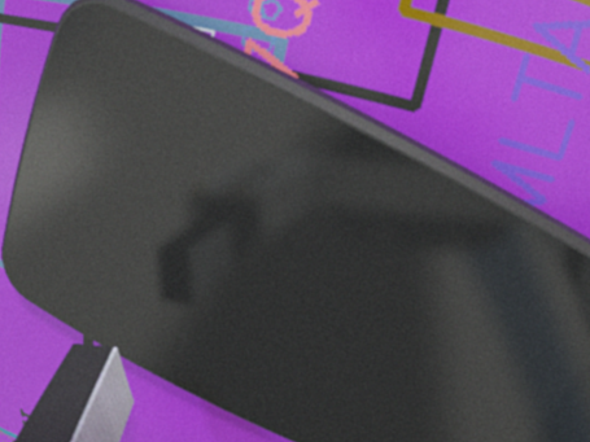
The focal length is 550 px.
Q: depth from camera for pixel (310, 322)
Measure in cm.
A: 11.0 cm
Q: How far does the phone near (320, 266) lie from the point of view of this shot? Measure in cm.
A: 10.4 cm
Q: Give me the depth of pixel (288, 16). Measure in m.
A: 0.095 m
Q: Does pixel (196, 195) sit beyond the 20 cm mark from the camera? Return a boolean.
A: false
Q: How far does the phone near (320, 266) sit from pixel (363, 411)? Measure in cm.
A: 3.8 cm
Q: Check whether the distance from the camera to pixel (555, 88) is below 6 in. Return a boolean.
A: true
